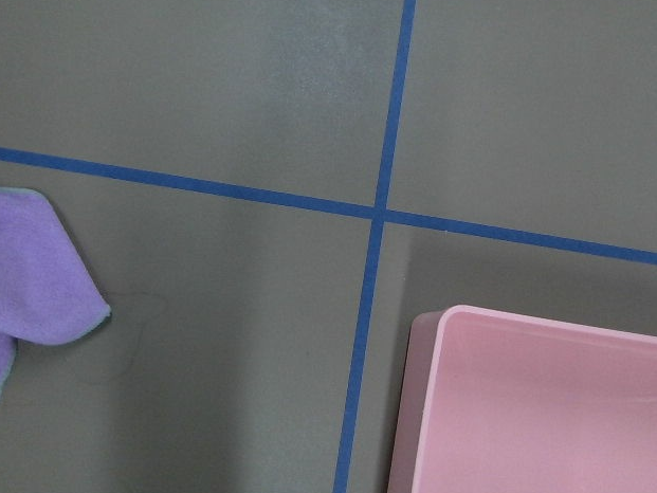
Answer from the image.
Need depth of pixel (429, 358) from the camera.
29.8cm

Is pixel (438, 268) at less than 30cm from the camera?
No

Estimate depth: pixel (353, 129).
40.2cm

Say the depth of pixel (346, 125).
40.1cm

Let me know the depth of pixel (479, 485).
38.3cm

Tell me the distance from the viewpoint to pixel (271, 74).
40.1cm

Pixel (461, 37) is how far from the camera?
41.4cm

